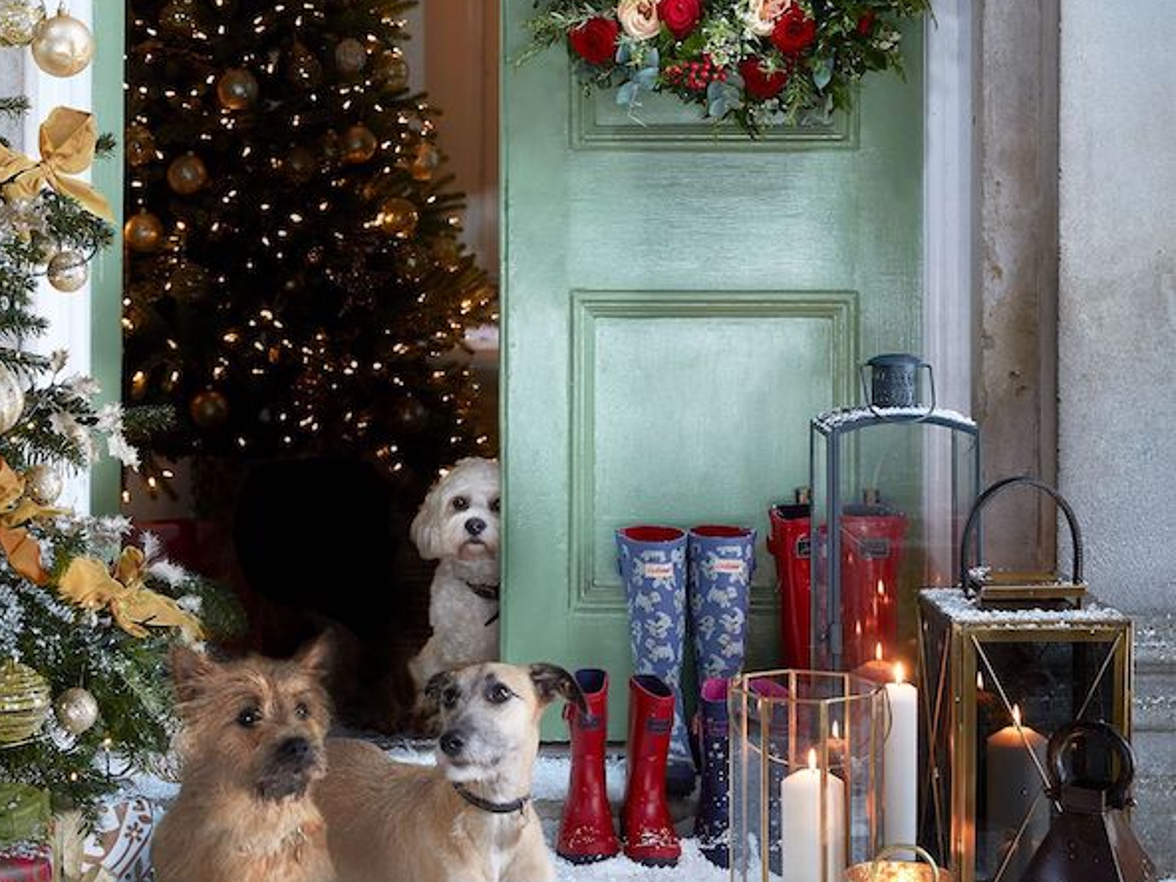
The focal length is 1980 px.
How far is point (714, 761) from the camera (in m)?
3.465
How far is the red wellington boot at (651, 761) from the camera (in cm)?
341.0
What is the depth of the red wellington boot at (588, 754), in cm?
343.4
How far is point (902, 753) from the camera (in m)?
3.127
